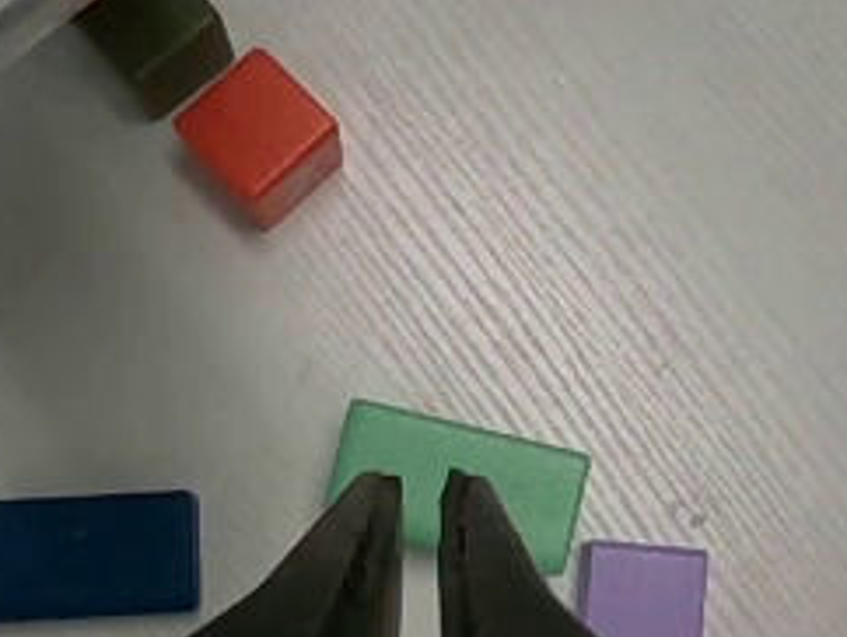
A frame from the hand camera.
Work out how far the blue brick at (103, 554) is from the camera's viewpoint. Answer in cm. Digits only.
33.4
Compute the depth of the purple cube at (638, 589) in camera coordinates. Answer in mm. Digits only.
341
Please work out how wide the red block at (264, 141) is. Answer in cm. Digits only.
3.1
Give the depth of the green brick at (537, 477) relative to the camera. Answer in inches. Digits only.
12.8
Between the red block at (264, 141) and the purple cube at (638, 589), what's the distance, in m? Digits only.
0.144
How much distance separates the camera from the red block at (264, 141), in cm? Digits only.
33.6
